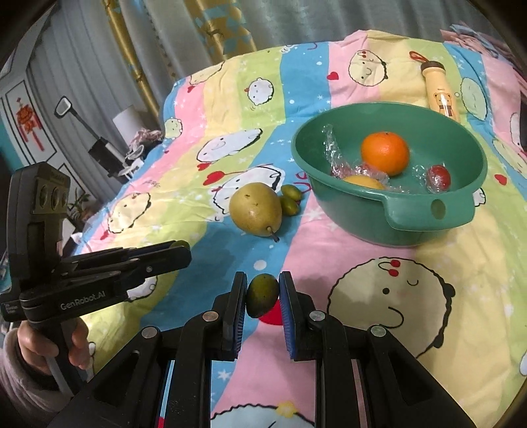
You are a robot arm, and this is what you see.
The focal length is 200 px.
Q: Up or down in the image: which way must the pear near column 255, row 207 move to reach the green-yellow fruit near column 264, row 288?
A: down
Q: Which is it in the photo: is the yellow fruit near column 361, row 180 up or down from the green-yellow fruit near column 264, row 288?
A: up
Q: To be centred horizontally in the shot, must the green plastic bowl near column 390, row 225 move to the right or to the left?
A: left
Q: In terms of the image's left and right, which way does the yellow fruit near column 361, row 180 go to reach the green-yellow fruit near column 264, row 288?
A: left
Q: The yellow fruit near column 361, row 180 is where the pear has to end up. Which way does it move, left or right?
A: right
